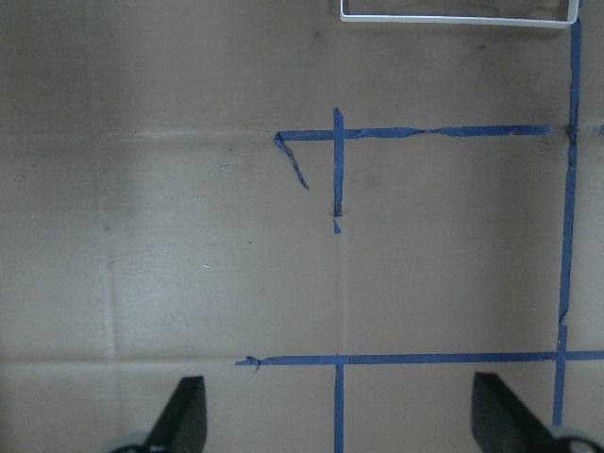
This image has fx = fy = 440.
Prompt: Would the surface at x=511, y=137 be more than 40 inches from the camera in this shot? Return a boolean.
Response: False

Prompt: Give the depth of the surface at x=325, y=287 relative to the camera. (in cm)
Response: Roughly 46.7 centimetres

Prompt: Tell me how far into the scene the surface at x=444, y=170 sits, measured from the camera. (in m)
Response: Roughly 0.451 metres

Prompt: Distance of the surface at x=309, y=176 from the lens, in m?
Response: Roughly 0.453 metres

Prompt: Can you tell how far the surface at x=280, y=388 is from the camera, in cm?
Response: Roughly 48.0 centimetres

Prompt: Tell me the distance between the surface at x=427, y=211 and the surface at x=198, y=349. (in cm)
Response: Roughly 28.5 centimetres

